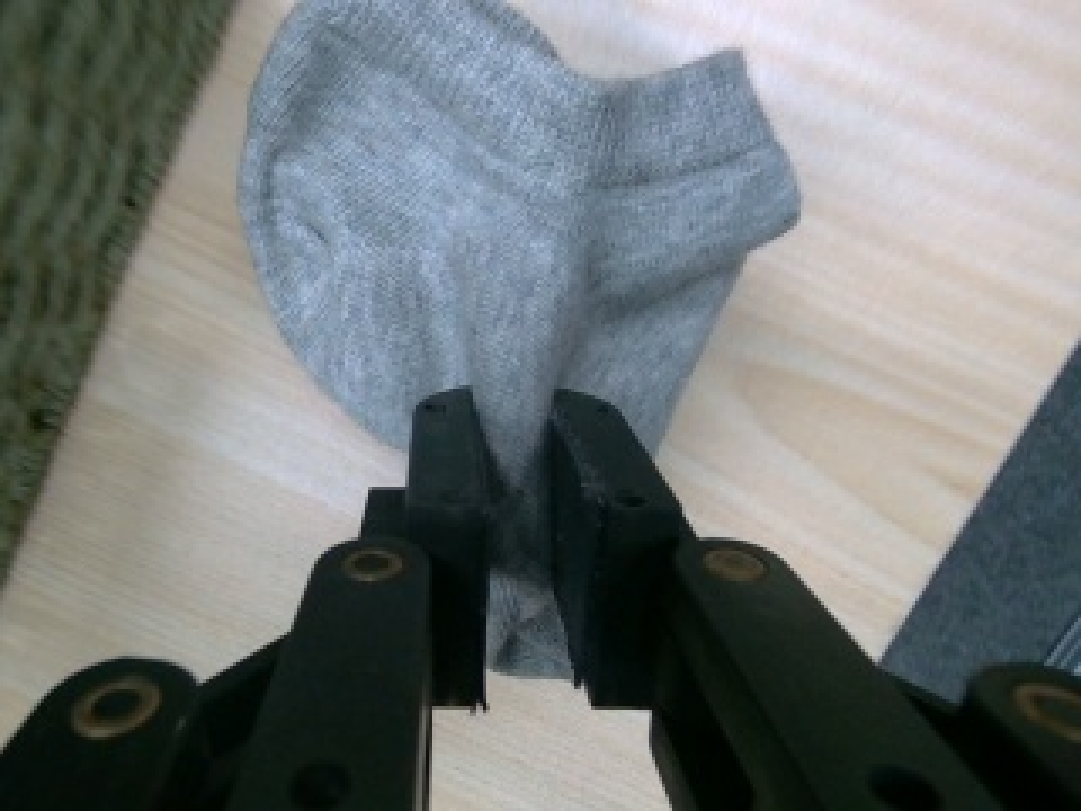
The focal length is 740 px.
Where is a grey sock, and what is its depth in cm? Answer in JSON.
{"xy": [559, 278], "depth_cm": 9.4}
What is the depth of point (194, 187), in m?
0.158
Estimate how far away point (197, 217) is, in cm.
15.9
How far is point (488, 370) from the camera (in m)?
0.099
